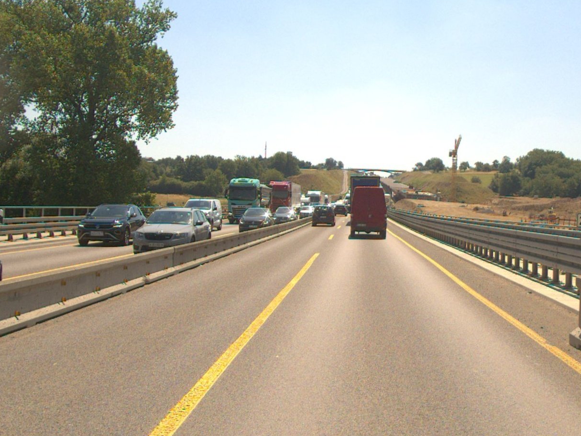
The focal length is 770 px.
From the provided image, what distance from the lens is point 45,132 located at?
7474 cm

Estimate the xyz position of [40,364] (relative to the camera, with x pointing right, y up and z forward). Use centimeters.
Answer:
(-244, -137, 787)

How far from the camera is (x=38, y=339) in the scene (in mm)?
9249

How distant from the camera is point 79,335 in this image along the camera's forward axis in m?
9.55

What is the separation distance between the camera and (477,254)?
82.0 feet

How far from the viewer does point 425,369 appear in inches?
293

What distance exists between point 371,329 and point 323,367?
8.58ft

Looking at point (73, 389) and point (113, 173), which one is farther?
point (113, 173)

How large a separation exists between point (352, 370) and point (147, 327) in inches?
142

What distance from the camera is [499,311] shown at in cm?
1174

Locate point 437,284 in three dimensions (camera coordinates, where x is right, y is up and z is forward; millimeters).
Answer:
(3102, -1339, 16128)

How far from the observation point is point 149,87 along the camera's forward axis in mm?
77069

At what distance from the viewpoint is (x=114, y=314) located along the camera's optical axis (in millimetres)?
11340

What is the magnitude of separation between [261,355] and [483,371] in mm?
2314

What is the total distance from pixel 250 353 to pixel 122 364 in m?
1.33

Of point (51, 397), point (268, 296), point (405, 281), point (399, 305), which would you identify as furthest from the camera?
point (405, 281)

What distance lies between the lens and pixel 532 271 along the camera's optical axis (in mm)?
18416

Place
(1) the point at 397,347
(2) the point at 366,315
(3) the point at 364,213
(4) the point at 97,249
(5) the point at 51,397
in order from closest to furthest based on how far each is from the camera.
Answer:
(5) the point at 51,397 < (1) the point at 397,347 < (2) the point at 366,315 < (4) the point at 97,249 < (3) the point at 364,213

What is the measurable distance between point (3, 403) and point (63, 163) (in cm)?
7662

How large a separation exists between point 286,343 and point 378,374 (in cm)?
181

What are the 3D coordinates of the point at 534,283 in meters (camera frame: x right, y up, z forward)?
(5.03, -1.29, 15.60)

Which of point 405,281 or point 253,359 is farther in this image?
point 405,281

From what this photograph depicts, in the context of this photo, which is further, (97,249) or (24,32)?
(24,32)
